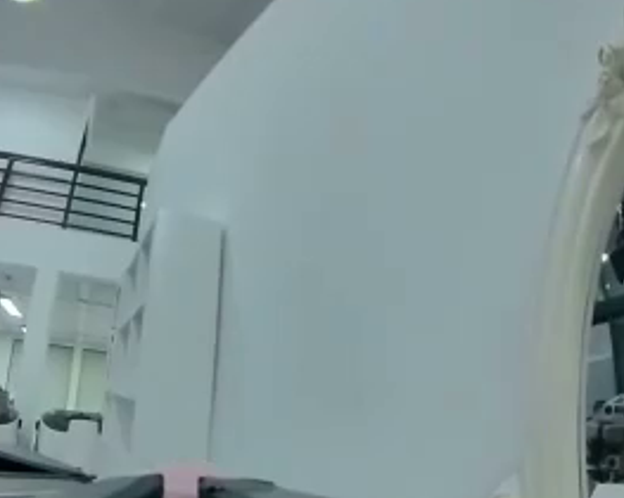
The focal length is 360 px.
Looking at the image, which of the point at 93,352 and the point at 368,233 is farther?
the point at 93,352

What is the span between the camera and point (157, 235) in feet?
3.584

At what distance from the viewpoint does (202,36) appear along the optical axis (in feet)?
13.830

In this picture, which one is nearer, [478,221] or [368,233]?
[478,221]

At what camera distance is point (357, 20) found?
0.816m

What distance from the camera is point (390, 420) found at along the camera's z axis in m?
0.518

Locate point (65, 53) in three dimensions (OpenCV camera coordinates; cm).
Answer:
(-264.8, -245.0, 331.3)

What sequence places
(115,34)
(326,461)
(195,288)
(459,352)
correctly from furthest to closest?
1. (115,34)
2. (195,288)
3. (326,461)
4. (459,352)

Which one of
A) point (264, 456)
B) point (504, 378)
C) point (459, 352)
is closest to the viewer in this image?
point (504, 378)

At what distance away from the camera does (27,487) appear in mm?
103

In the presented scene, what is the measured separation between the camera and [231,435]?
2.853ft

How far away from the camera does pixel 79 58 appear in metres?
3.412

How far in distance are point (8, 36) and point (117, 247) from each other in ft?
9.762

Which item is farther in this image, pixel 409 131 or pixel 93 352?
pixel 93 352

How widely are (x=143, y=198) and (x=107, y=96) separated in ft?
5.056

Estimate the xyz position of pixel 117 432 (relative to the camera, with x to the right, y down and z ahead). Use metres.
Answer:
(-0.780, 0.784, 1.223)

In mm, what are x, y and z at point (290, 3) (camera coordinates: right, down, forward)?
(-21, -845, 1169)

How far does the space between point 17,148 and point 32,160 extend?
12.65 inches

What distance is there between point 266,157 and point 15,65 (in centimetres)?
416.1

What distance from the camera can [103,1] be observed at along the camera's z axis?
11.031 feet

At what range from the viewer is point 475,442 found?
408mm

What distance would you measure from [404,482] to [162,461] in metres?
0.735

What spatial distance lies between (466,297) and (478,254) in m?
0.056
